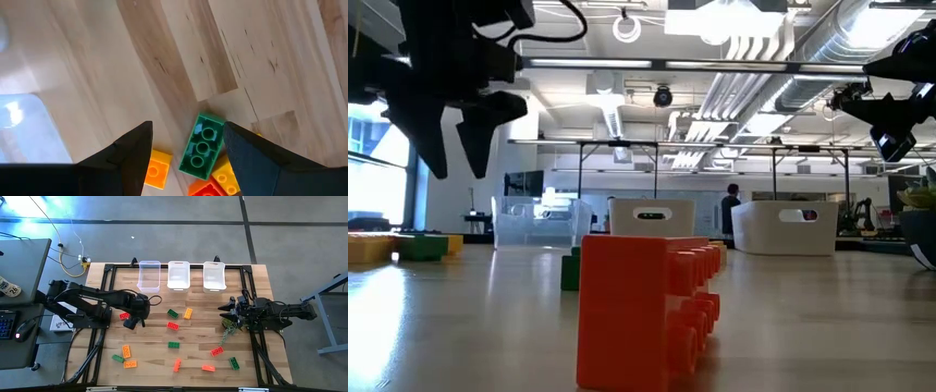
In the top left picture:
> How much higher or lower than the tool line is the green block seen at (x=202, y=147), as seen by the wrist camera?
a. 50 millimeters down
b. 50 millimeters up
a
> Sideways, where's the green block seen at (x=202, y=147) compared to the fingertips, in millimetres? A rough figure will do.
17 millimeters to the right
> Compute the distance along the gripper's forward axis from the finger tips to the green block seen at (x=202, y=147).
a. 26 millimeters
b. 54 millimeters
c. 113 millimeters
b
